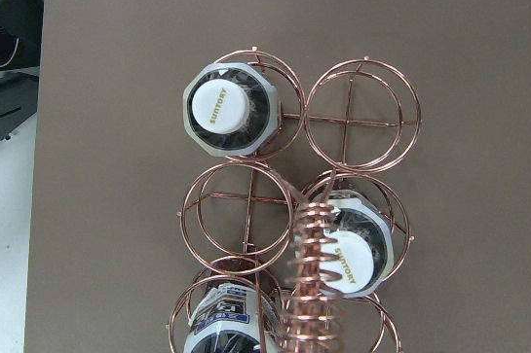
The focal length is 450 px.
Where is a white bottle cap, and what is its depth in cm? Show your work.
Position in the image: (219, 105)
Edge pixels: (192, 106), (248, 106)
Apparent size = 248 - 192 = 56 px
True size ≈ 3.0 cm
Distance from the camera = focal length * true size / apparent size = 450 * 3.0 / 56 = 24.1 cm
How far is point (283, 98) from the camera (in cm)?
45.8
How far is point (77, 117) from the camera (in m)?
0.471
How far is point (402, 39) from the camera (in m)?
0.453
